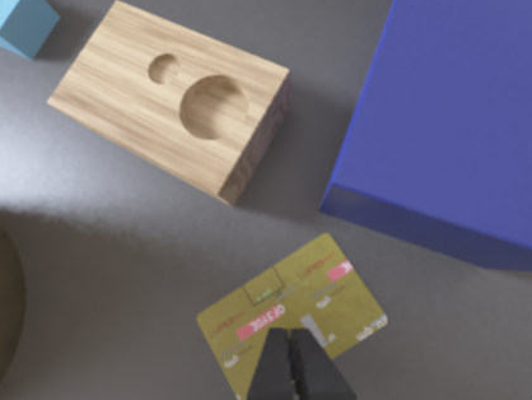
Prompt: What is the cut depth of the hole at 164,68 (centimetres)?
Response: 0.4

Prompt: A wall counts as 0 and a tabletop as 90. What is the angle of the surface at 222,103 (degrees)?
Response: 90

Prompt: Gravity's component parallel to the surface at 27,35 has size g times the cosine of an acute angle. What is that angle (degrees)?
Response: 0

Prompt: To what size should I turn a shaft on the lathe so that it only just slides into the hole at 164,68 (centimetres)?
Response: 1.8

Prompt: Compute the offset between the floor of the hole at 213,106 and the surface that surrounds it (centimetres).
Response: 1.0

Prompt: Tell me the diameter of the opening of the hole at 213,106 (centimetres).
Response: 3.6

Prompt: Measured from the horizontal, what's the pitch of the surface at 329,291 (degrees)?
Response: 0

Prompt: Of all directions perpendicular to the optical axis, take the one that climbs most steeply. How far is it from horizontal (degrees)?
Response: 14

